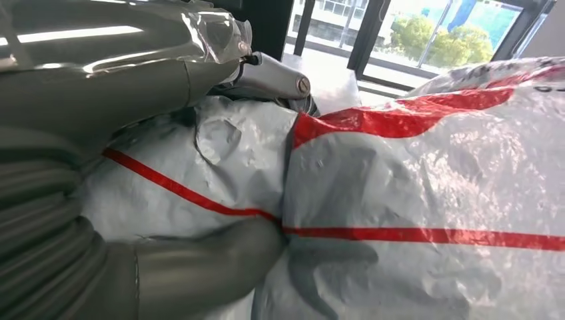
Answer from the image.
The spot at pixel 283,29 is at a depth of 31.6 centimeters.
